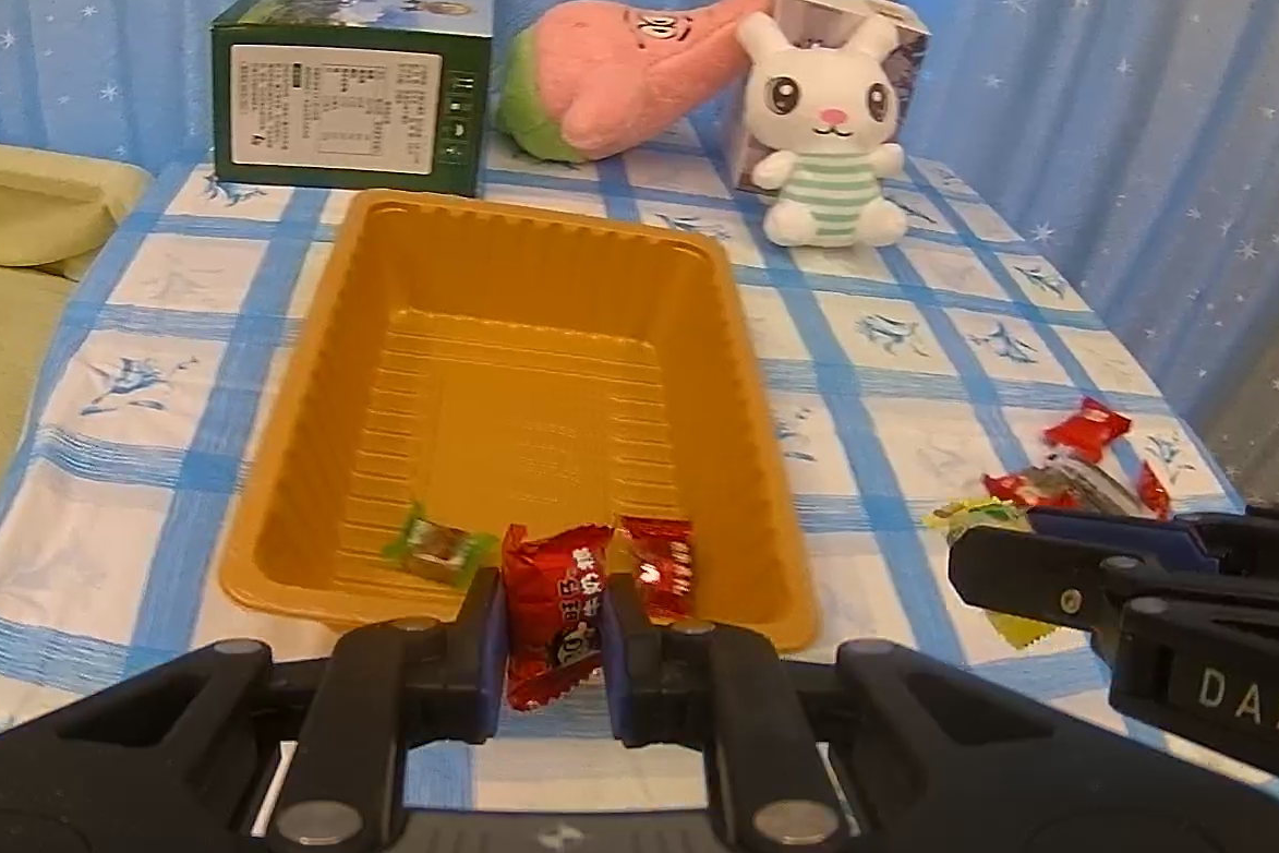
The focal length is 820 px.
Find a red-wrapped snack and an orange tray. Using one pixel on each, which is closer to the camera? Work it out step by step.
Red-wrapped snack: at (553, 580), depth ≈ 14.5 cm
Orange tray: at (492, 364), depth ≈ 45.3 cm
Depths: 14.5 < 45.3
Closer: red-wrapped snack
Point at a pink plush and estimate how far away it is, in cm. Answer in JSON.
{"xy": [601, 73], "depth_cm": 60.3}
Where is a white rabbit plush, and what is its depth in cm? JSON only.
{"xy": [825, 108], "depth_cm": 55.9}
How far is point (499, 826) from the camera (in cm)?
6.0
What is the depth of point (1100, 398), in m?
0.534
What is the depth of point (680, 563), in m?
0.350
